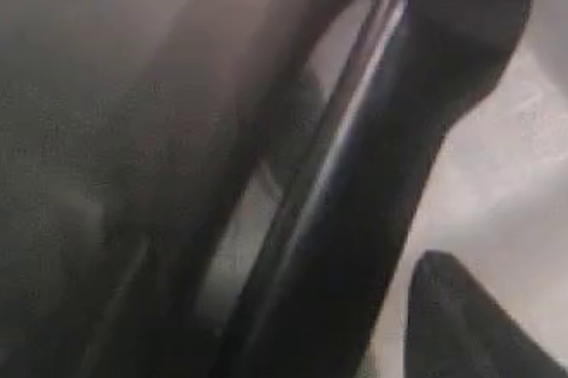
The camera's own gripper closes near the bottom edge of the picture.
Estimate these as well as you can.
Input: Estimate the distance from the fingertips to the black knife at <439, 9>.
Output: 5.3 cm
